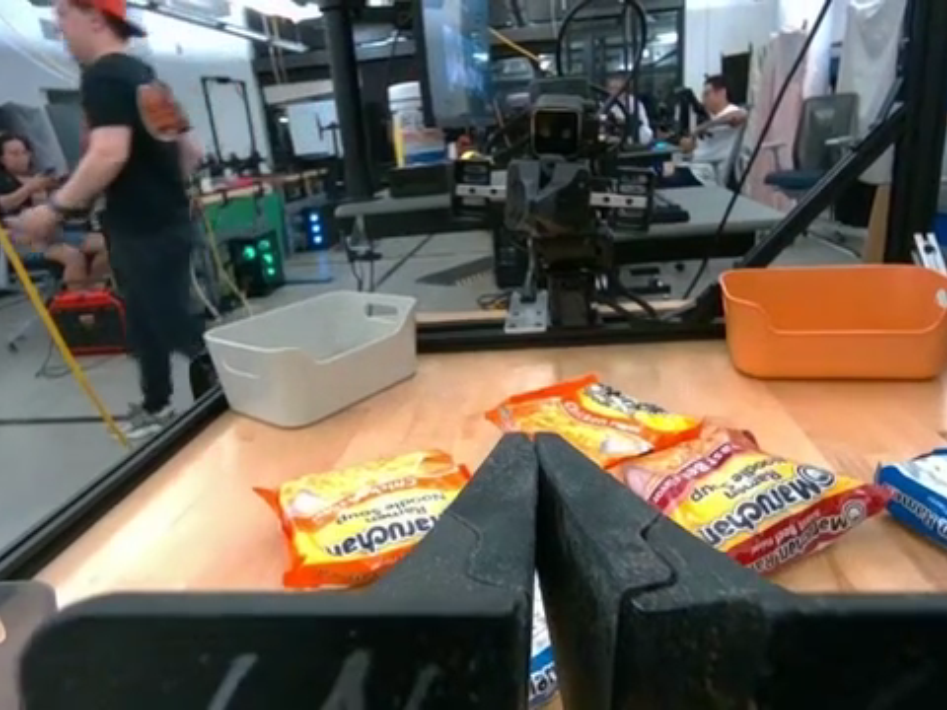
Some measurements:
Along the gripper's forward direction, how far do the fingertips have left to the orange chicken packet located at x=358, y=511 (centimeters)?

23.7 centimetres

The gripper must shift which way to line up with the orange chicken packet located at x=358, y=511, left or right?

left

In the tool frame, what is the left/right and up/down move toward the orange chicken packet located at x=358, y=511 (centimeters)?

left: 8.4 centimetres / down: 16.3 centimetres

